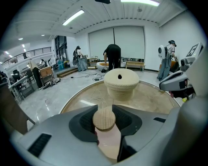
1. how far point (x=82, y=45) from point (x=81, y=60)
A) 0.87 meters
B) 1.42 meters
B
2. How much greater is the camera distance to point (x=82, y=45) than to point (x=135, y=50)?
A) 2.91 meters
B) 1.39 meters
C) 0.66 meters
C
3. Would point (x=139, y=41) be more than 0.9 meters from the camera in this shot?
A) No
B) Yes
B
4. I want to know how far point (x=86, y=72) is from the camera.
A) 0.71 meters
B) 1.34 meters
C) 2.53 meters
C
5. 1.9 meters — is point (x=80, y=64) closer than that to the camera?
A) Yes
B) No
B
